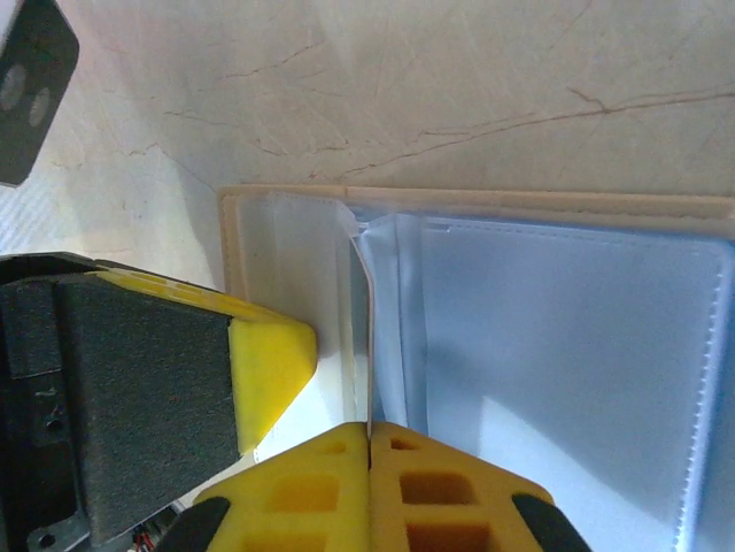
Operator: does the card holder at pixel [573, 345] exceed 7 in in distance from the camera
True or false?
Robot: False.
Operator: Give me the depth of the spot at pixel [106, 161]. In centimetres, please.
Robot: ~22.1 cm.
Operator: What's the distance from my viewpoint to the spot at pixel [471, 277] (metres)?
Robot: ~0.100 m.
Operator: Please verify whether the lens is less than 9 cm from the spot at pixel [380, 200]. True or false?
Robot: False.
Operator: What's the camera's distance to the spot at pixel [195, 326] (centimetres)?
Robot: ~10.3 cm.
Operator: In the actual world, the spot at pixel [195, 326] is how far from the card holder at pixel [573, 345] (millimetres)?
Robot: ~81 mm.
